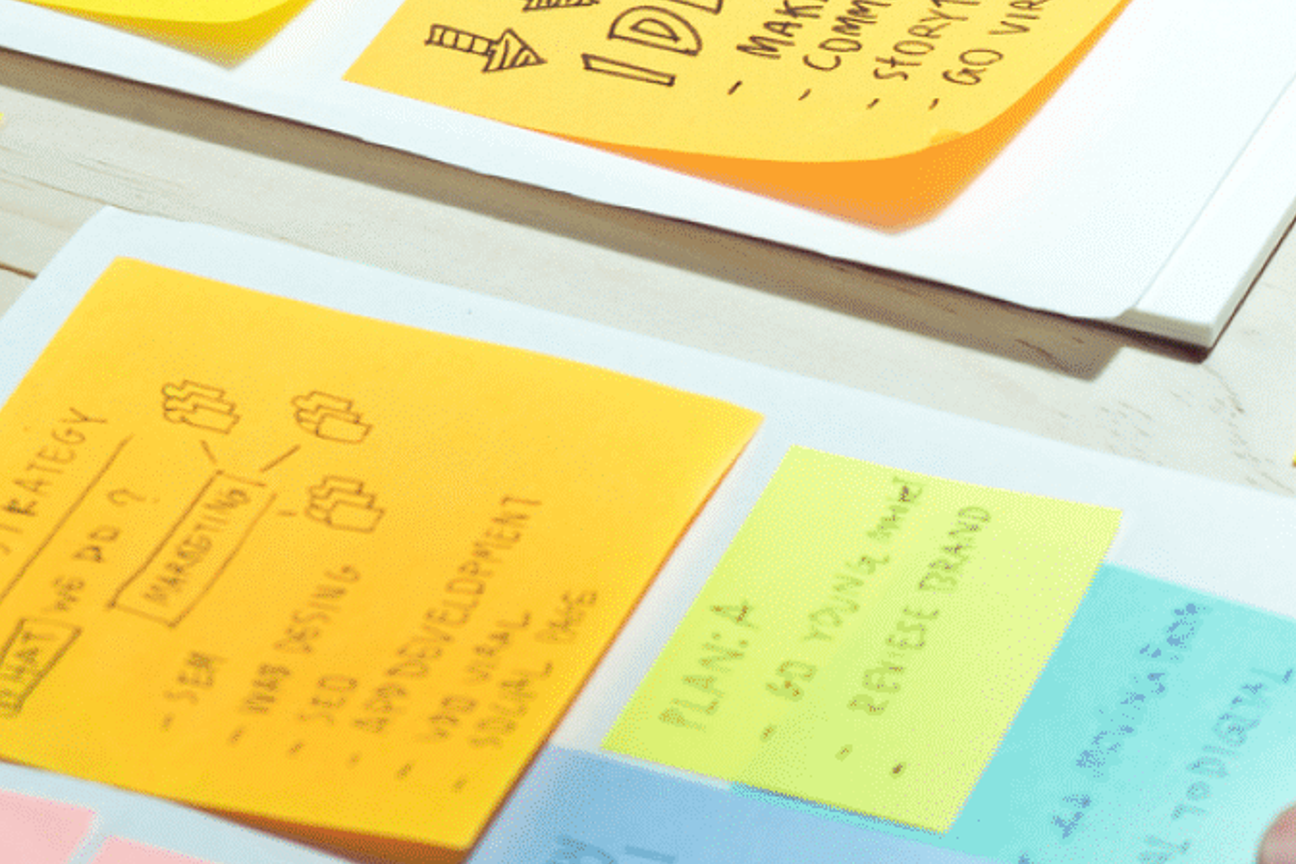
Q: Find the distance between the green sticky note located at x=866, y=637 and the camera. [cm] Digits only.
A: 46.4
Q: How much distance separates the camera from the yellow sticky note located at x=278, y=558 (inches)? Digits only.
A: 18.7
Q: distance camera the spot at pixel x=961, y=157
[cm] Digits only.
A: 50.3
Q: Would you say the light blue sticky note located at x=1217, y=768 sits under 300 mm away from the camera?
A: No.
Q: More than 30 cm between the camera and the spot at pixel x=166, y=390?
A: Yes.
